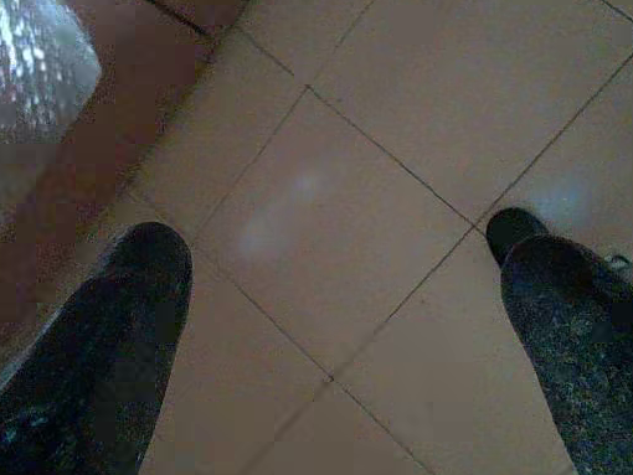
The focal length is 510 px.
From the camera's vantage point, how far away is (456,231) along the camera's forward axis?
0.657 metres

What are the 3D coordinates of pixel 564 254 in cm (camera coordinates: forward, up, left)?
(8.7, -0.3, -4.3)

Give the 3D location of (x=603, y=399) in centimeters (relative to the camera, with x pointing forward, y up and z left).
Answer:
(7.0, -2.3, -4.0)

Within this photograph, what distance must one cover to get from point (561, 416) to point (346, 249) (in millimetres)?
627

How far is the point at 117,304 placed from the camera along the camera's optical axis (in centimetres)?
7.1

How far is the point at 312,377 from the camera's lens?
0.758 metres

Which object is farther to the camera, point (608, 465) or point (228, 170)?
point (228, 170)

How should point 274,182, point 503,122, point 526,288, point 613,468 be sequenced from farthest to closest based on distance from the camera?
1. point 274,182
2. point 503,122
3. point 526,288
4. point 613,468

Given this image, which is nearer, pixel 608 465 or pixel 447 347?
pixel 608 465

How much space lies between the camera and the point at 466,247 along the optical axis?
25.74 inches

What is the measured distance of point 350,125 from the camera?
680 mm

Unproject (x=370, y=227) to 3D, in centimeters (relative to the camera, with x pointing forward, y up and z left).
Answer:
(69.4, 1.4, -7.4)

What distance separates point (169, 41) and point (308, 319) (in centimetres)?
42.3

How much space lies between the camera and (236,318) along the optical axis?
2.586 feet

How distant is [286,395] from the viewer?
780mm

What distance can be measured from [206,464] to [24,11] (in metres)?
0.756

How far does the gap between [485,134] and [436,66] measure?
4.24 inches

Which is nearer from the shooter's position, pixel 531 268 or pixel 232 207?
pixel 531 268

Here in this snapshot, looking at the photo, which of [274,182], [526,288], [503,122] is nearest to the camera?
[526,288]

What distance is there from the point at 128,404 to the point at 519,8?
65.9 cm

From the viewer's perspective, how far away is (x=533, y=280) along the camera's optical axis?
0.294ft

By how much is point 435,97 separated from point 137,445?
2.053 feet

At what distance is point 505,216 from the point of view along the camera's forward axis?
629mm
